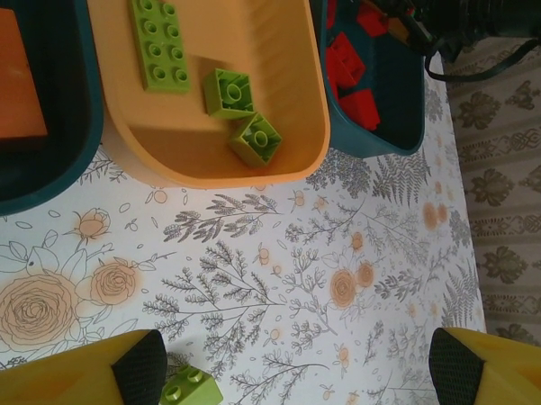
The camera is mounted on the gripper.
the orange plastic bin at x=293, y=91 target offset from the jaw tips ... left 0.1 centimeters, up 3.9 centimeters, forward 23.6 centimeters
